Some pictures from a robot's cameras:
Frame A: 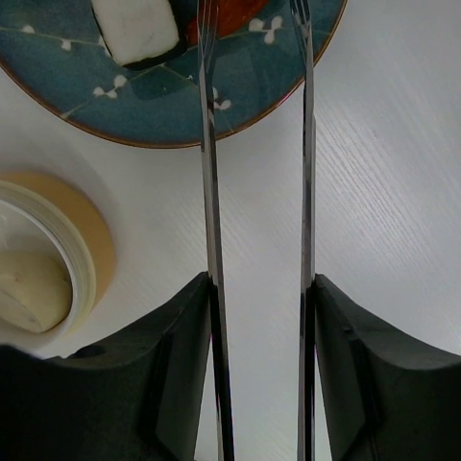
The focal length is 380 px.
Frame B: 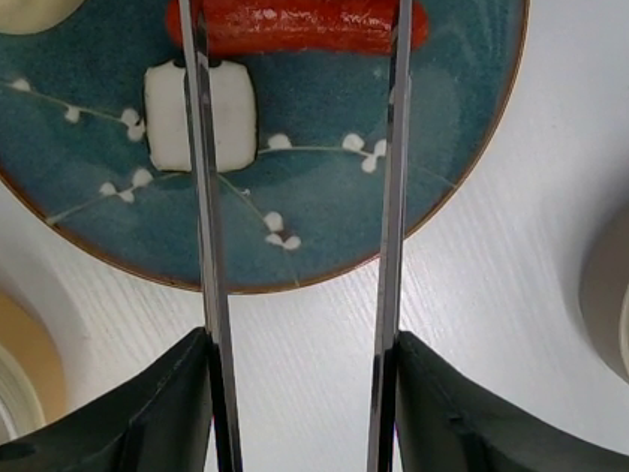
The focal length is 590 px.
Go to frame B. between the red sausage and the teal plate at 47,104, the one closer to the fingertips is the red sausage.
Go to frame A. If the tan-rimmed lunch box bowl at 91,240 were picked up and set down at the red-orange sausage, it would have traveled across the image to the right.
